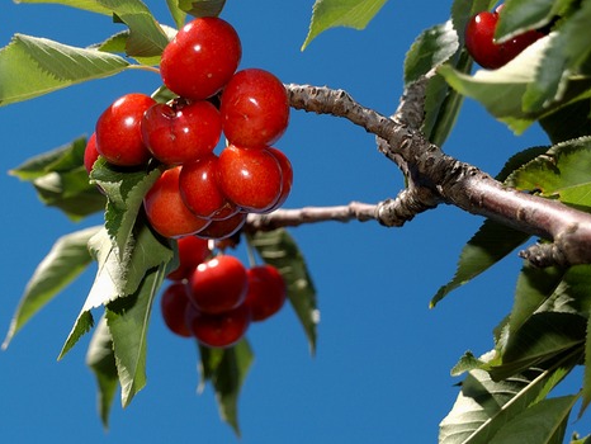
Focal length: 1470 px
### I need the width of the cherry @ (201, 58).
0.023 m or so.

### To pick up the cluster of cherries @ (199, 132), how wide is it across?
It's about 0.052 m across.

